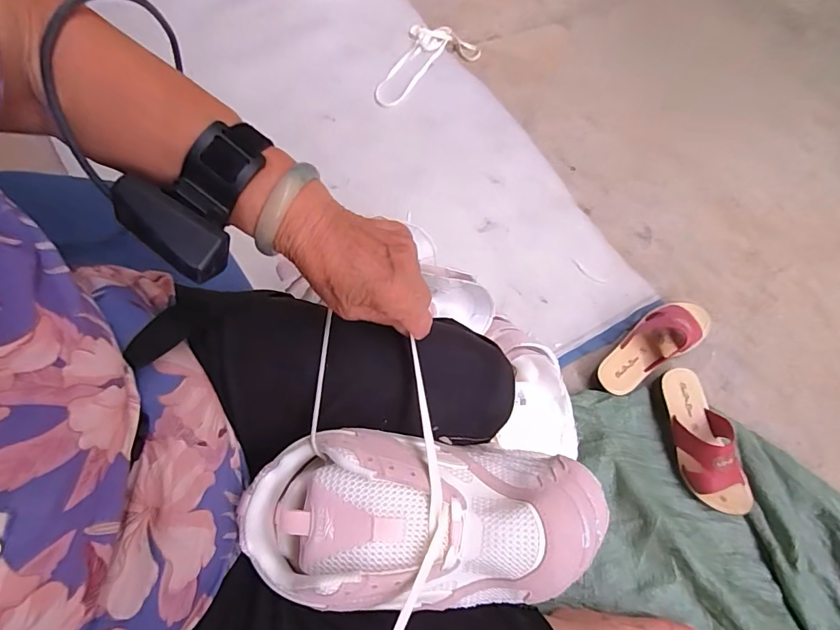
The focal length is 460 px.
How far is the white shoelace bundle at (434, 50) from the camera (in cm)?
92.7
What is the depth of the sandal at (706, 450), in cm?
69.7
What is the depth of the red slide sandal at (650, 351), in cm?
74.5
